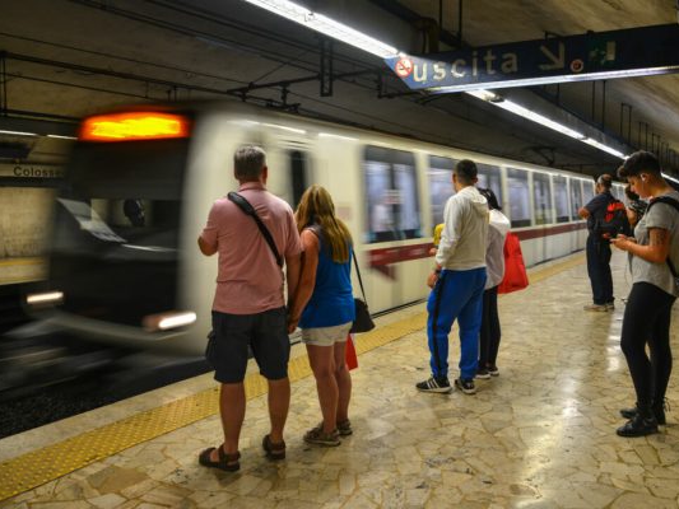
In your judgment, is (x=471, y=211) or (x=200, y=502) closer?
(x=200, y=502)

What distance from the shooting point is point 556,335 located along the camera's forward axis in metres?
6.15

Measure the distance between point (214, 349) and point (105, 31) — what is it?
859 cm

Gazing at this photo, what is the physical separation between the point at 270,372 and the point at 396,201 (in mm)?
4477

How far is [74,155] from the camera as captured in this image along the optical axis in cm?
511

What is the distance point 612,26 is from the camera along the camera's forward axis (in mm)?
6788

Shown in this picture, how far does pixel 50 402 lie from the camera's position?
4.68 m

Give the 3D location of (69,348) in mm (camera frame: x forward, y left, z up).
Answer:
(5162, 2417, -839)

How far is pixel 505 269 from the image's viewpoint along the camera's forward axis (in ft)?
15.9

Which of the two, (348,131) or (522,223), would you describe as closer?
(348,131)

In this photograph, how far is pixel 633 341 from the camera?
11.3ft

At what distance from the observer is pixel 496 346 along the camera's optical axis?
4811 mm

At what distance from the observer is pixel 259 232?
119 inches

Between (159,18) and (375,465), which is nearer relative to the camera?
(375,465)

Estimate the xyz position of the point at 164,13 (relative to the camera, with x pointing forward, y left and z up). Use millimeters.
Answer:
(9232, 2805, 3884)

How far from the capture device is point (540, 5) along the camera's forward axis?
6.77 metres

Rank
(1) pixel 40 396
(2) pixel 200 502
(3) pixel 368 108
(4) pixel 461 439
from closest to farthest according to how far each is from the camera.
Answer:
(2) pixel 200 502, (4) pixel 461 439, (1) pixel 40 396, (3) pixel 368 108

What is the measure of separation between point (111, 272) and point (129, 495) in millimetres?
2317

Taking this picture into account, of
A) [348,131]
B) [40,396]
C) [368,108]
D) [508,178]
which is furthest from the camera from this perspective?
[368,108]

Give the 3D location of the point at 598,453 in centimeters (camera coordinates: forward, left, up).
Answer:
(328, -151, -116)

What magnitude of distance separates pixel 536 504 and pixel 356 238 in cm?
408

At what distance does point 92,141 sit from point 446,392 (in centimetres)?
365

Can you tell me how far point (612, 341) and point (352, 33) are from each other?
4114mm
